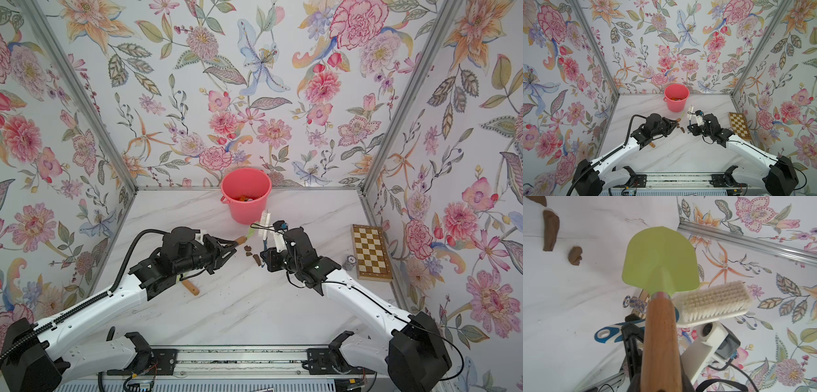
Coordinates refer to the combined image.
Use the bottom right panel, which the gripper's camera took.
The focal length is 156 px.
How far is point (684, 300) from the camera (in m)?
0.180
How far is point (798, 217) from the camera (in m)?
0.547
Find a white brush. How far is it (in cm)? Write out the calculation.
Location: (714, 302)
Opposite edges: (710, 288), (716, 320)
Size in pixels = √((716 - 710)² + (320 - 288)²) = 33 px
Actual size ≈ 3.6 cm
Depth = focal length · actual size / size in pixels = 156 · 3.6 / 33 = 17.0 cm
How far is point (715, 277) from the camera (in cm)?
74.6
